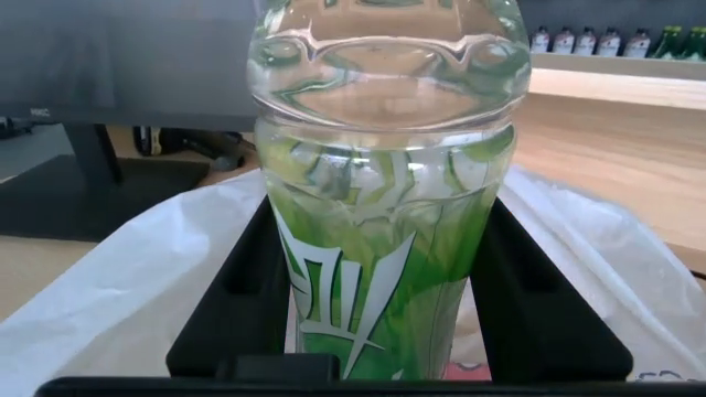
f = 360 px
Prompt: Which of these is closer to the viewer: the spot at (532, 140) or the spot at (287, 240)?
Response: spot at (287, 240)

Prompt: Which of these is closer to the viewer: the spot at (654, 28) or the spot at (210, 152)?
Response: spot at (210, 152)

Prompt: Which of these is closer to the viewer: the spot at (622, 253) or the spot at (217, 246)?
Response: spot at (217, 246)

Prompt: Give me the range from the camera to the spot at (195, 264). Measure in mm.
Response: 124

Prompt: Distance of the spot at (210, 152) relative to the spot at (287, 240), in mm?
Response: 481

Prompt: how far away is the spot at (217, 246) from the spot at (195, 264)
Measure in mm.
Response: 10

